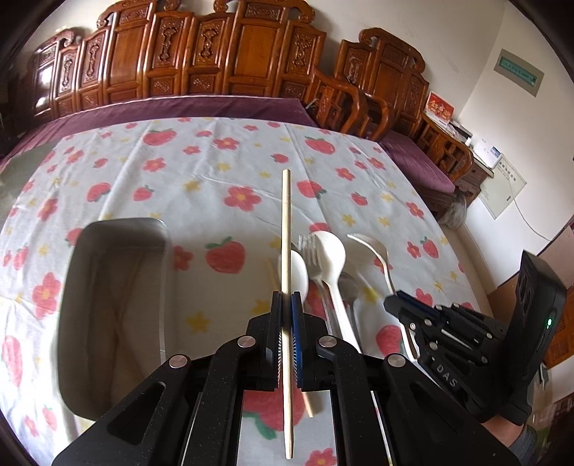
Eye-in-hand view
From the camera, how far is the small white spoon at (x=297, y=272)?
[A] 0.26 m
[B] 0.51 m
[A] 0.26 m
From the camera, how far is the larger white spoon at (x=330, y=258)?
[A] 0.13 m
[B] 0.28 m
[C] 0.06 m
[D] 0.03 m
[B] 0.28 m
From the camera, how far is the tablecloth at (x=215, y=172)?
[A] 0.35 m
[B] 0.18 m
[A] 0.35 m
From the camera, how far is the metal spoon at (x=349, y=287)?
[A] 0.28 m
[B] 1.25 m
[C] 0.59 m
[A] 0.28 m
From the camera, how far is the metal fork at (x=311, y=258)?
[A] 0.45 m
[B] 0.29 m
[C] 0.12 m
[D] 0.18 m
[B] 0.29 m
